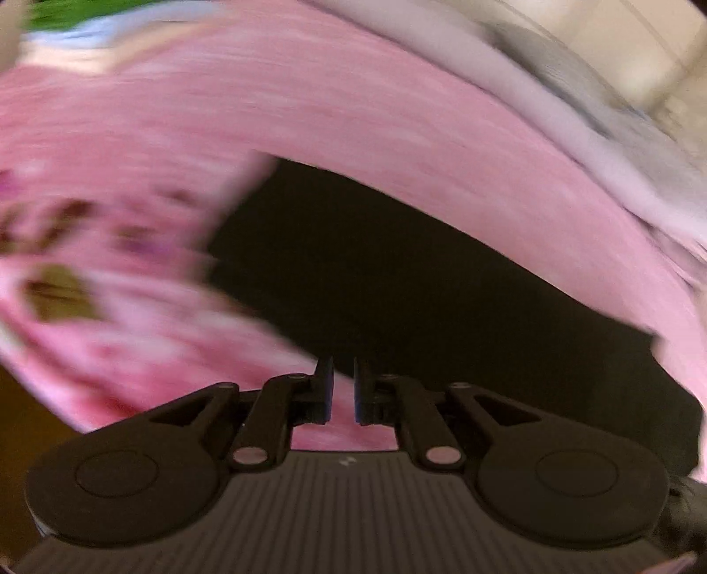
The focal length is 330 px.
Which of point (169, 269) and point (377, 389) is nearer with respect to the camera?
point (377, 389)

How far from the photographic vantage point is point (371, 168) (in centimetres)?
34.0

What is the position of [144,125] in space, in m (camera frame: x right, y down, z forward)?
(-0.202, -0.156, 0.251)

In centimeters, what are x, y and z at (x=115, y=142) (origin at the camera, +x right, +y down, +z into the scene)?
(-21.6, -13.0, 22.7)

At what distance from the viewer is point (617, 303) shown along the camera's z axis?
1.446 feet

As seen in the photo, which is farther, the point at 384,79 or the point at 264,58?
the point at 384,79

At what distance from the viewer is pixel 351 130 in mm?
368

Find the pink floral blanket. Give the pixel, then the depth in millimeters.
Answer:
(309, 111), 360 millimeters

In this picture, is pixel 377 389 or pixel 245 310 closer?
pixel 377 389

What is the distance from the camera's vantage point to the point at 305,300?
225mm

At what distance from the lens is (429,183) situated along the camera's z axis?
1.214 ft

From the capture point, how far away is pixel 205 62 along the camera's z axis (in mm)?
350

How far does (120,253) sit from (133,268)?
17 mm

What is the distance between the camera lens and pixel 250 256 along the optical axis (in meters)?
0.226

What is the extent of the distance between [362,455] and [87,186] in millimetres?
277

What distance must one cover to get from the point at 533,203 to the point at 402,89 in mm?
288

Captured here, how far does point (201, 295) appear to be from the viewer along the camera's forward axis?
0.645ft

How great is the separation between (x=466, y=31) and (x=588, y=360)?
29.31 inches

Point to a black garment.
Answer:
[398,274]
